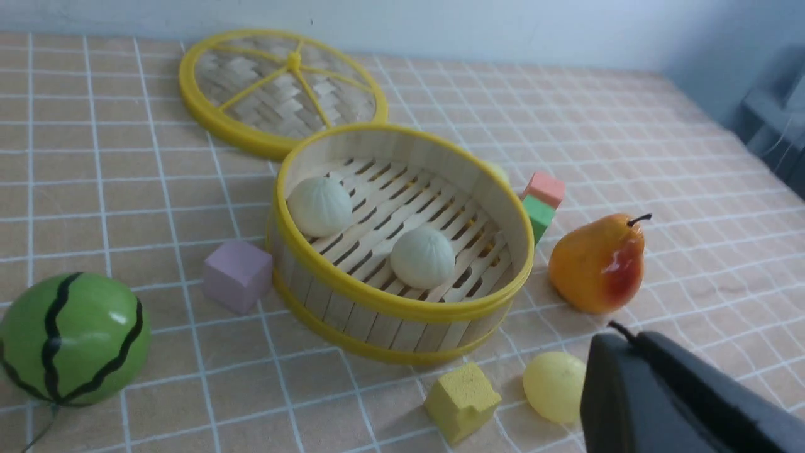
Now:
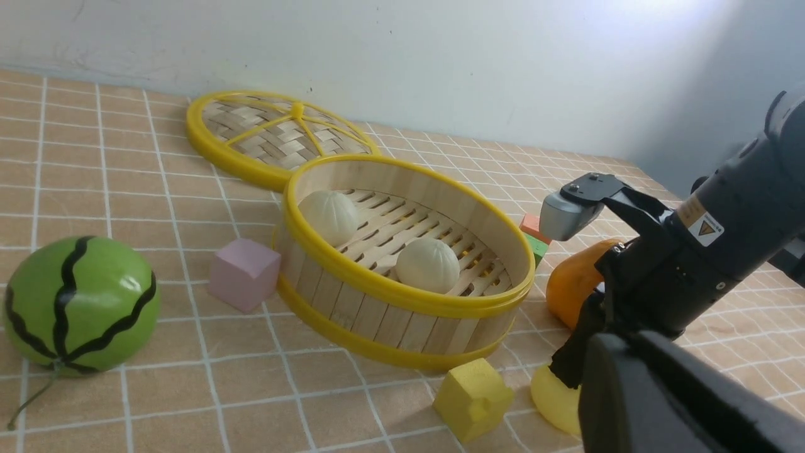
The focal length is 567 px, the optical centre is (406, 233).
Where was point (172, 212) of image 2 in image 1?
[166, 199]
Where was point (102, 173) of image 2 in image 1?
[95, 157]
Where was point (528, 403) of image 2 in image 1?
[519, 395]
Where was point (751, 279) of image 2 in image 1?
[774, 222]
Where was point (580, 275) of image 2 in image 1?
[583, 254]
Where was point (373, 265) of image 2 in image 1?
[369, 254]
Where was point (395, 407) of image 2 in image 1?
[386, 410]
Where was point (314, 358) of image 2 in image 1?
[308, 361]
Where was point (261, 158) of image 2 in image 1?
[257, 125]
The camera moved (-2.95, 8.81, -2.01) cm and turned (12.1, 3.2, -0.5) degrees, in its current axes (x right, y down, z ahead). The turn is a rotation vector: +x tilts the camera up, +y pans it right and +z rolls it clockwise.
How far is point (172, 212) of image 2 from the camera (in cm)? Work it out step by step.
In image 1: (166, 199)
Lens distortion: small
Without the rotation = (166, 199) rotated by (-12.1, -3.2, 0.5) degrees = (125, 318)
Shift in y = 318 − 212 = 106 px
Pixels from centre = 318 − 233 = 85 px
Depth = (focal length × move down − pixels from centre × move ahead) / shift = (567 × 8.81 − 85 × (-2.01)) / 106 = (4995.27 − (-170.85)) / 106 = 5166.12 / 106 = 48.7 cm
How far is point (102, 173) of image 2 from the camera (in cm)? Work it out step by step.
In image 1: (95, 157)
Lens distortion: small
Without the rotation = (95, 157) rotated by (-12.1, -3.2, 0.5) degrees = (55, 274)
Shift in y = 274 − 173 = 101 px
Pixels from centre = 274 − 233 = 41 px
Depth = (focal length × move down − pixels from centre × move ahead) / shift = (567 × 8.81 − 41 × (-2.01)) / 101 = (4995.27 − (-82.41)) / 101 = 5077.68 / 101 = 50.3 cm
